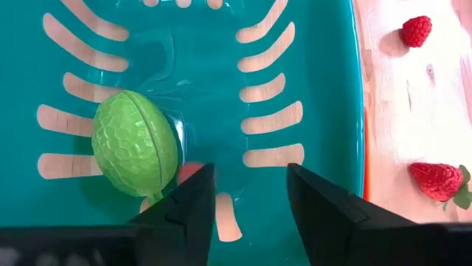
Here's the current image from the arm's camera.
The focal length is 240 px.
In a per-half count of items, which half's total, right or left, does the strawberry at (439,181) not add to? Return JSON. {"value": "left"}
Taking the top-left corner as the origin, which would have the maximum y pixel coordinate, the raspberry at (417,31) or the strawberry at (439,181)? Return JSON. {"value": "the strawberry"}
